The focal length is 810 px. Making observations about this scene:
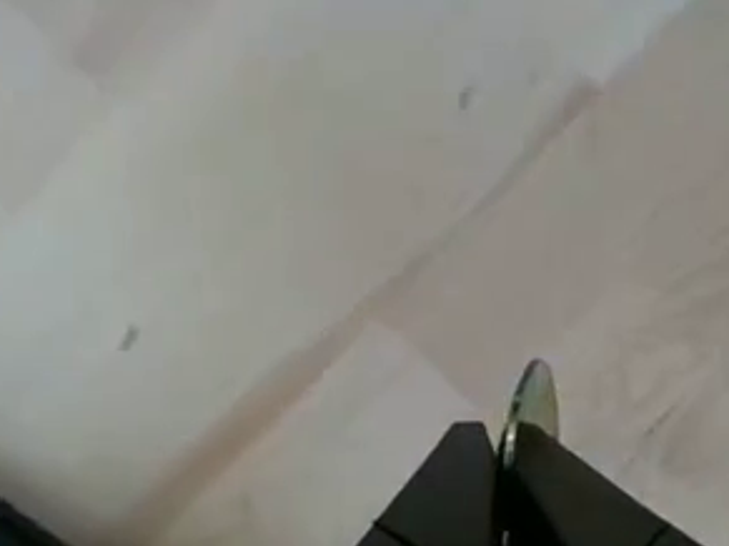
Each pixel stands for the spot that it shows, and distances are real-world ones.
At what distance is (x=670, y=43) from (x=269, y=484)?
17.8 centimetres

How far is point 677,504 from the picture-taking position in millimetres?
271

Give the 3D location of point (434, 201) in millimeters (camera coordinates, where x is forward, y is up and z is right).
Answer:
(236, 20, 21)

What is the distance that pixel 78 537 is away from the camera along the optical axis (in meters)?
0.251

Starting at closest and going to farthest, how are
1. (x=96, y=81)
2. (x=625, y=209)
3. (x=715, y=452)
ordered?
(x=96, y=81) < (x=625, y=209) < (x=715, y=452)

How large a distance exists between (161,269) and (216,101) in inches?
1.95

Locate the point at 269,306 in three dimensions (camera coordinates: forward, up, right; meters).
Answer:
(0.239, -0.010, -0.027)

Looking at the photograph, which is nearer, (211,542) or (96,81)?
(96,81)

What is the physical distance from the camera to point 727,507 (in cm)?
27.4

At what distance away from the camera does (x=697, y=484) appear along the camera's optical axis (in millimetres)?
270

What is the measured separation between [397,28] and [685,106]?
8.8cm

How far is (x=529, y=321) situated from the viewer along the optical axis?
24.8 cm

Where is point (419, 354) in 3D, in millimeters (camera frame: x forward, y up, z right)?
(247, -25, 17)

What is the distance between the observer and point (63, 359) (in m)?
0.237

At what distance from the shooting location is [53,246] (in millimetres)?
229

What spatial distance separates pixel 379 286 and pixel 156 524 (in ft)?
0.336

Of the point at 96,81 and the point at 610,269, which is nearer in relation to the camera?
the point at 96,81

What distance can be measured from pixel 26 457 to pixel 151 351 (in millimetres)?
50

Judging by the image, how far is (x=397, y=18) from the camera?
0.727ft

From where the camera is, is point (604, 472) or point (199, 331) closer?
point (199, 331)

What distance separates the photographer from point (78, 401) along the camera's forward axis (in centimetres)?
24.1

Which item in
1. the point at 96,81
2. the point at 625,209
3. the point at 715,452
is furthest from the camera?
the point at 715,452

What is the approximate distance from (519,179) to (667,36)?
0.058 meters
